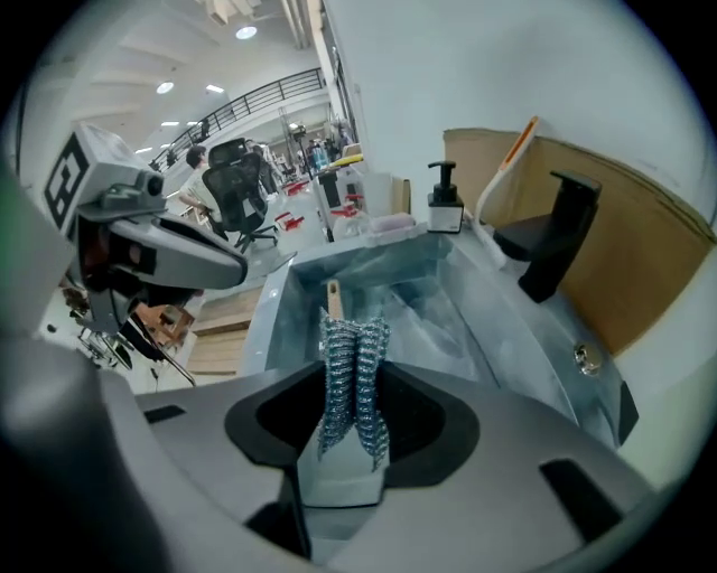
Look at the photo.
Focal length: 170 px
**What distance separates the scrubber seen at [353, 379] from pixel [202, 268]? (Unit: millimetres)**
About 124 millimetres apart.

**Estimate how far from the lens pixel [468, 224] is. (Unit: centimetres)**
About 30.2 centimetres.

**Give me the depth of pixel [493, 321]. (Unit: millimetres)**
Estimated at 223 millimetres.

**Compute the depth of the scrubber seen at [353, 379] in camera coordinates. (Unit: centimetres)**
9.1 centimetres or so.

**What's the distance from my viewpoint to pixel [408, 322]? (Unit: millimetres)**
Its depth is about 344 millimetres.

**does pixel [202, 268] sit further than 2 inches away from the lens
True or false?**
True

